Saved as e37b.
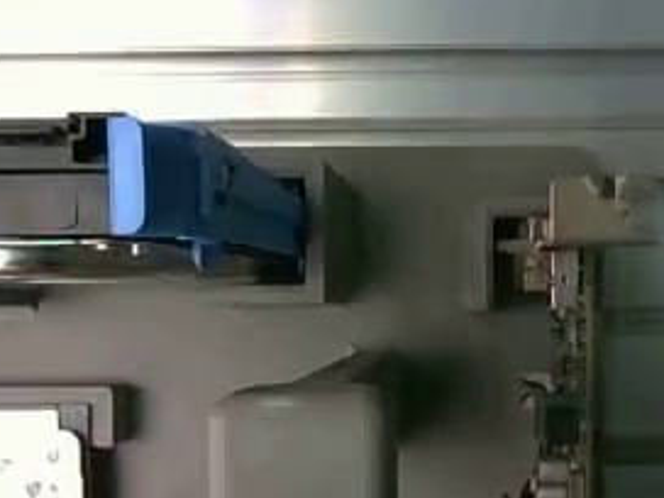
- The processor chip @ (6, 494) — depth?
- Approx. 0.288 m
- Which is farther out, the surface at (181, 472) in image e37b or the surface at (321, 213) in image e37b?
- The surface at (181, 472) in image e37b
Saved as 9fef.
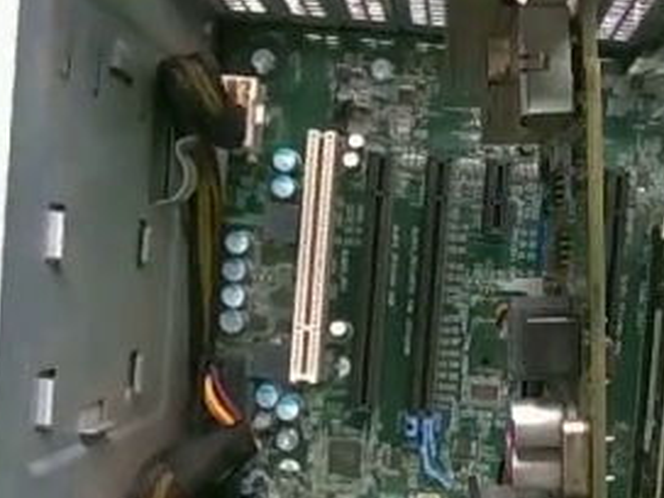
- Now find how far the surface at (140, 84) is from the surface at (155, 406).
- Approx. 0.100 m
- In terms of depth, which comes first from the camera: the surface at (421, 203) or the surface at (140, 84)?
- The surface at (140, 84)
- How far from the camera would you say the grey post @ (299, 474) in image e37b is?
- Approx. 0.151 m
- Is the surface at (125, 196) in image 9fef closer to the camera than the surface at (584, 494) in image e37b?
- No
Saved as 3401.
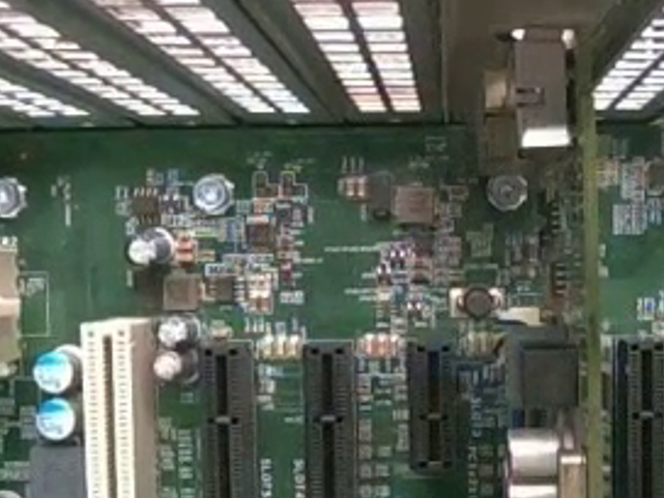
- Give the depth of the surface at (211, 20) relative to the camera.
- Approx. 0.116 m
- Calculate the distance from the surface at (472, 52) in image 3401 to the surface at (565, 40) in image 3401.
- Approx. 0.014 m
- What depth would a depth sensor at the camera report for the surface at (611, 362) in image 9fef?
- Approx. 0.325 m
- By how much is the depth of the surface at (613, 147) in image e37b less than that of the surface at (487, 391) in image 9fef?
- 0.045 m
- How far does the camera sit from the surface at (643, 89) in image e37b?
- Approx. 0.288 m
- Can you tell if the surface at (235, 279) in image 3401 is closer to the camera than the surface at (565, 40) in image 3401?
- No
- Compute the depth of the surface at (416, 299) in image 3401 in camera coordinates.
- Approx. 0.193 m
